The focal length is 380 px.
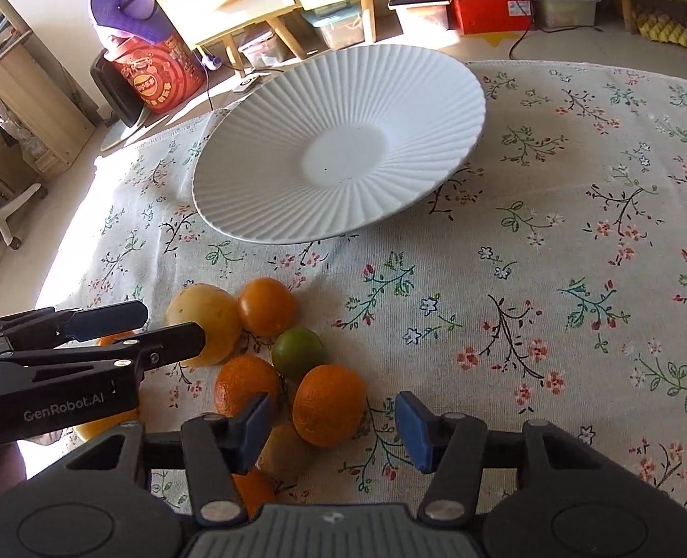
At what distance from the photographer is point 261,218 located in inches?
8.85

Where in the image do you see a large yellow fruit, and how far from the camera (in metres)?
(204,317), 0.200 metres

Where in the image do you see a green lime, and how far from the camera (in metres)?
[298, 351], 0.185 metres

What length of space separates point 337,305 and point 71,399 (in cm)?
14.4

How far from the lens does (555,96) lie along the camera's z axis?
0.820ft

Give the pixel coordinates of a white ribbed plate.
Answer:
[340, 146]

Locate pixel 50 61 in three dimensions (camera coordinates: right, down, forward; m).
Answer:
(-1.344, -1.071, 1.155)

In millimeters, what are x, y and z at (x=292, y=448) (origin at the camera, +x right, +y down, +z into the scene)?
(-23, 78, 162)

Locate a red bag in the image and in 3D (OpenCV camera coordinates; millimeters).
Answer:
[156, 80], at (-660, -732, 1116)

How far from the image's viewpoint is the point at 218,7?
0.868 meters

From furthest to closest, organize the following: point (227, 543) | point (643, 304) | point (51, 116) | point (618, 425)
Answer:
point (51, 116) → point (643, 304) → point (618, 425) → point (227, 543)

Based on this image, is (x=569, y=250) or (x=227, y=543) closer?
(x=227, y=543)

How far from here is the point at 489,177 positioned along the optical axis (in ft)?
0.729

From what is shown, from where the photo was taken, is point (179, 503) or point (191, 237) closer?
point (179, 503)

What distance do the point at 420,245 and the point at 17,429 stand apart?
0.208 meters

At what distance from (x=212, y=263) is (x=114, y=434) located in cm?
19.3

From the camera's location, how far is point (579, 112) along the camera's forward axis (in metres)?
0.235

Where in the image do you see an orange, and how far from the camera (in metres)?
[329,412], 0.154 metres

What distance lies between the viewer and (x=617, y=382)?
5.61 inches

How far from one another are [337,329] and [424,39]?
1.078 meters

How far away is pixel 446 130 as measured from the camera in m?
0.218

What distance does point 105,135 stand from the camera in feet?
4.604
